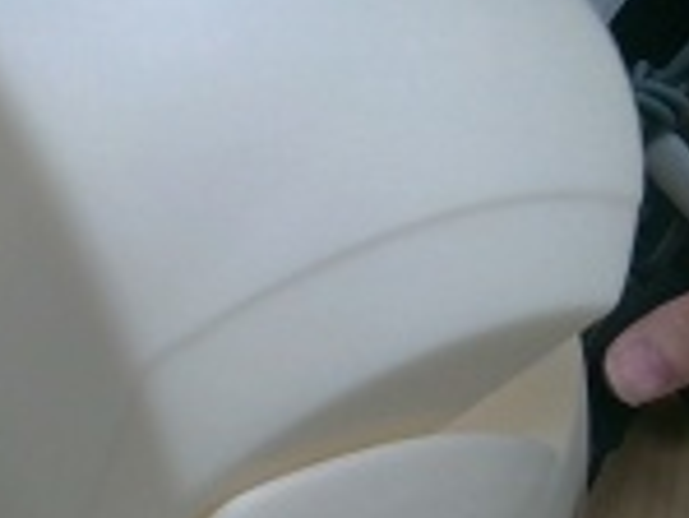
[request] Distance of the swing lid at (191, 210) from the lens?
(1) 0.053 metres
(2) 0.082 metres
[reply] (2) 0.082 metres
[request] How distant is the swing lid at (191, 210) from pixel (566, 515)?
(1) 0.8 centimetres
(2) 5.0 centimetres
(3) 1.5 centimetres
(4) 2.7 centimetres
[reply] (2) 5.0 centimetres
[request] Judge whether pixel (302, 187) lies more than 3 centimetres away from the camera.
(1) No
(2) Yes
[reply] (2) Yes
